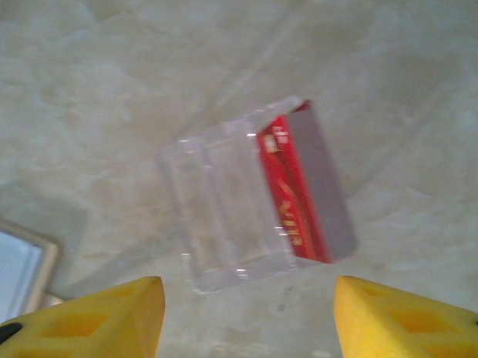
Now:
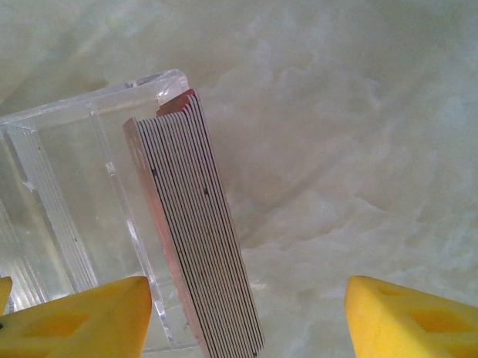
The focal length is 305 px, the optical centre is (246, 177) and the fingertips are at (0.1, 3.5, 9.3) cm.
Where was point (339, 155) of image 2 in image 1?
[389, 156]
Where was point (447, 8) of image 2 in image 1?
[445, 56]
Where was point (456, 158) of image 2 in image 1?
out of view
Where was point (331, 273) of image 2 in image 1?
[398, 248]
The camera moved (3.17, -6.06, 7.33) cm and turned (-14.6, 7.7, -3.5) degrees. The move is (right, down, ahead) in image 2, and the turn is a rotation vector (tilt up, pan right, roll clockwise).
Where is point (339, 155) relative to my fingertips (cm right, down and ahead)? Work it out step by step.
Same point in image 1: (389, 156)
Lens distortion: small
Without the rotation = (389, 156) rotated by (14.6, -7.7, 3.5) degrees = (350, 86)
Disparity in y = 86 - 155 = -69 px
Pixels from centre = 86 - 177 = -91 px
Depth = (focal length × move down - pixels from centre × move ahead) / disparity = (305 × (-6.06) - (-91) × 7.33) / (-69) = (-1848.3 - (-667.03)) / (-69) = -1181.27 / (-69) = 17.1 cm
Right of the camera = (x - centre x) × depth / focal length = (339 - 246) × 17.1 / 305 = 5.2 cm
Down from the camera = (y - centre y) × depth / focal length = (155 - 177) × 17.1 / 305 = -1.2 cm
From the fingertips = (right, down, depth) - fingertips = (5.2, -1.2, 17.1) - (0.1, 3.5, 9.3) = (5.1, -4.7, 7.8) cm
If I closed now, would that point be between the fingertips? no
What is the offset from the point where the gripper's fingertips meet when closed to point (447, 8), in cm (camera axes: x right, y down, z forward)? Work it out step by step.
Same point in image 1: (445, 56)
Lens distortion: small
Without the rotation = (445, 56) rotated by (14.6, -7.7, 3.5) degrees = (423, -18)
Disparity in y = -18 - 8 = -26 px
Pixels from centre = -18 - 177 = -195 px
Depth = (focal length × move down - pixels from centre × move ahead) / disparity = (305 × (-6.06) - (-195) × 7.33) / (-26) = (-1848.3 - (-1429.35)) / (-26) = -418.95 / (-26) = 16.1 cm
Right of the camera ≈ 10.7 cm
Down from the camera ≈ -9.0 cm
From the fingertips = (right, down, depth) - fingertips = (10.7, -9.0, 16.1) - (0.1, 3.5, 9.3) = (10.6, -12.5, 6.8) cm
If I closed now, would that point be between the fingertips? no
